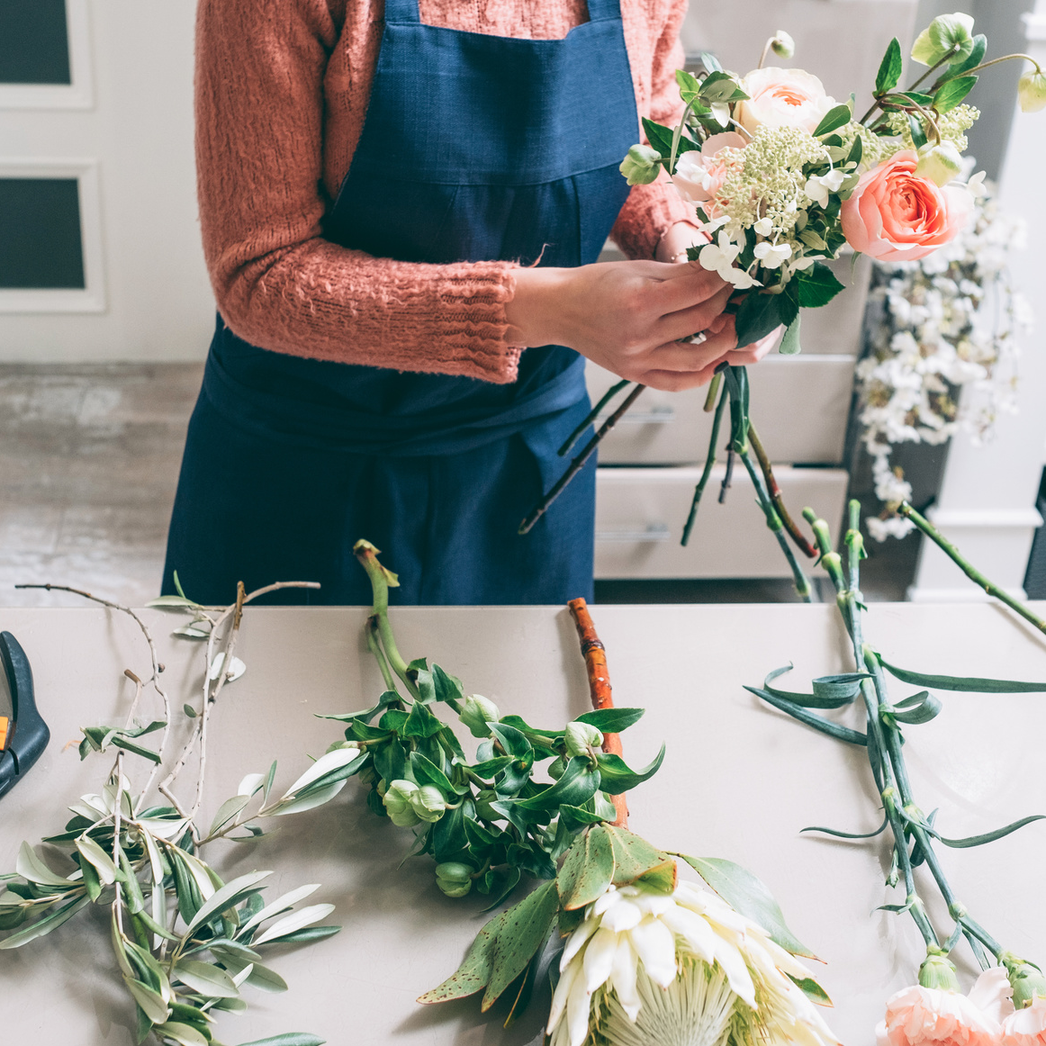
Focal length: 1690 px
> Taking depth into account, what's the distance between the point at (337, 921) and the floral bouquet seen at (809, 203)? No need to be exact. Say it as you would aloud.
twenty-two inches
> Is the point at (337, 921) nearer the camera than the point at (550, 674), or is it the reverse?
the point at (337, 921)
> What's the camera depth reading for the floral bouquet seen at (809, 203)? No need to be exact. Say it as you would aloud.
forty-five inches
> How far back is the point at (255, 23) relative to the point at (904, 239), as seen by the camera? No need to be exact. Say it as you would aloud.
nine inches
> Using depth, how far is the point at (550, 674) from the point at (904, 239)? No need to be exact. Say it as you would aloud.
sixteen inches
